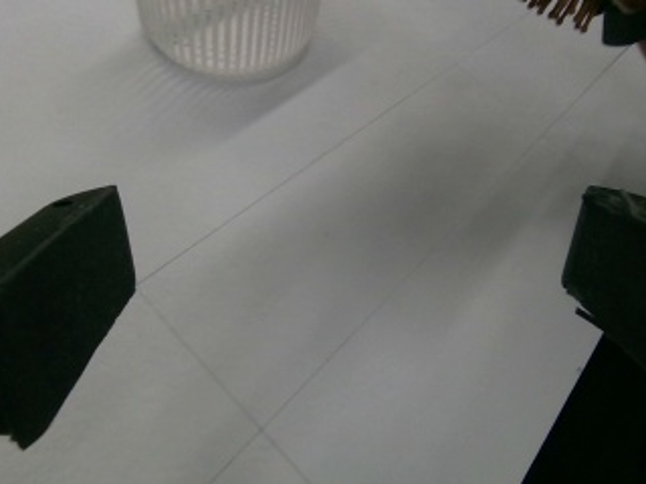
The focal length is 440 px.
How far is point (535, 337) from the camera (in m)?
0.256
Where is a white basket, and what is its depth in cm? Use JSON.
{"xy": [231, 37], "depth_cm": 26.7}
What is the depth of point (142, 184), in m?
0.245
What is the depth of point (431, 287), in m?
0.255
